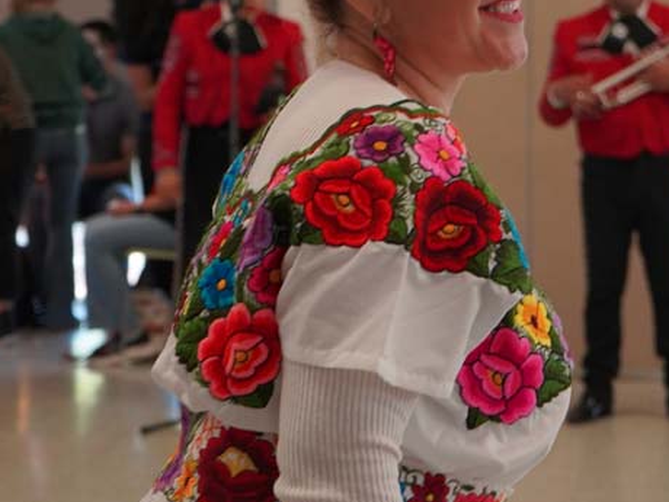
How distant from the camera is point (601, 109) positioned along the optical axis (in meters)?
6.56

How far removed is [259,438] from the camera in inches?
58.0

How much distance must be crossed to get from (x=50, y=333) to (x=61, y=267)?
299 millimetres

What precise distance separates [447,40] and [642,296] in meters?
6.12

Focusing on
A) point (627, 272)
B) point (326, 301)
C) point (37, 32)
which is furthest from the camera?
point (37, 32)

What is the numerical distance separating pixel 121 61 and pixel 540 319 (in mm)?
7965

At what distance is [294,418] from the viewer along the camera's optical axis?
4.50 feet

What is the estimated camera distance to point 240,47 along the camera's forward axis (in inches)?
260

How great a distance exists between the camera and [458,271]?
1.38 metres

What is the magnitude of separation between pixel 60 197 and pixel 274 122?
7.56 m

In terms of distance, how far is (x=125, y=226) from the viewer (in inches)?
313

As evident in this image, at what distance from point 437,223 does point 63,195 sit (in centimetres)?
776

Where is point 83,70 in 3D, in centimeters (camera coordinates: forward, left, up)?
(888, 107, 77)

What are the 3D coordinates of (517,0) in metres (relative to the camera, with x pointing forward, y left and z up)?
(1.60, -0.14, 0.20)

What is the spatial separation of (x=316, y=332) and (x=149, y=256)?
660cm

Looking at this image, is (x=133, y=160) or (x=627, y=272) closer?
(x=627, y=272)

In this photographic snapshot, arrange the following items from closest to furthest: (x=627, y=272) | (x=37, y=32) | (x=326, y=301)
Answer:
(x=326, y=301) → (x=627, y=272) → (x=37, y=32)

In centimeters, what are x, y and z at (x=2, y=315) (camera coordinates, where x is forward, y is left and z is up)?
(869, 139, -27)

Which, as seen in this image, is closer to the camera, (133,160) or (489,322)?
(489,322)

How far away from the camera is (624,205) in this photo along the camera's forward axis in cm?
675

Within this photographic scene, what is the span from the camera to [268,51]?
7.06 meters

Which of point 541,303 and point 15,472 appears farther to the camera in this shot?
point 15,472

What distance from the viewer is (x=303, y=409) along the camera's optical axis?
1.37m
